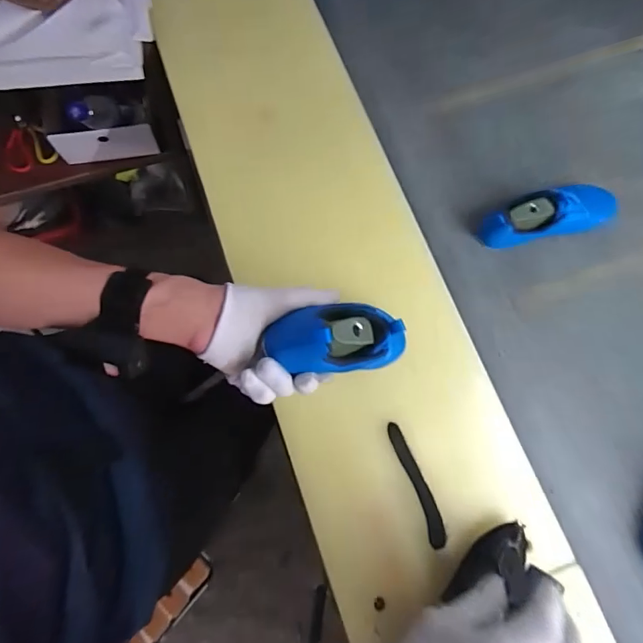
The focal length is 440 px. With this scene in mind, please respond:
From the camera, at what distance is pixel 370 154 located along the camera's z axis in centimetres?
61.7

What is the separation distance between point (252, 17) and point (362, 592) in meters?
0.754

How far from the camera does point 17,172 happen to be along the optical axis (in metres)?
0.859

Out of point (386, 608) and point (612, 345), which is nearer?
point (386, 608)

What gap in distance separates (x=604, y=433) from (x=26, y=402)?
2.329 feet

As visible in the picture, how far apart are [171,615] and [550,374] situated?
59.3 centimetres

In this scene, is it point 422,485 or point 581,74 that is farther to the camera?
point 581,74

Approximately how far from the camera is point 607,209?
2.330 feet

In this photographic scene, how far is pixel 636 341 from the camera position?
0.665 meters

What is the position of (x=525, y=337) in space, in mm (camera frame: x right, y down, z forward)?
(287, 16, 664)

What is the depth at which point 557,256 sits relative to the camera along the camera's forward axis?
27.22 inches

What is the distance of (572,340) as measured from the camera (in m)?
0.664

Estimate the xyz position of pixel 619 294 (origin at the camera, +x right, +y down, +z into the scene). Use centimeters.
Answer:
(42.7, -4.7, 67.6)

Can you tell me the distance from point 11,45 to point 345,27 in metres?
0.524

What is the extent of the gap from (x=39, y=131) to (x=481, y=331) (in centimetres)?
97.4

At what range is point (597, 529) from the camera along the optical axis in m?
0.627

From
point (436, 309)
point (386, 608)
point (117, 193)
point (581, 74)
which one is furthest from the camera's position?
point (117, 193)

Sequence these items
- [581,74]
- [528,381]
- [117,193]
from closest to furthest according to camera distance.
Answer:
[528,381], [581,74], [117,193]

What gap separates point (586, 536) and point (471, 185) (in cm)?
49.8

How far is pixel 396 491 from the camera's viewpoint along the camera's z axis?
0.544 m

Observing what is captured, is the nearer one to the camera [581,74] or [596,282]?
[596,282]

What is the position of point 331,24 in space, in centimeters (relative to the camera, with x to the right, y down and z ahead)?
(1.6, -50.6, 68.8)

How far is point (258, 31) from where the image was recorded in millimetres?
594
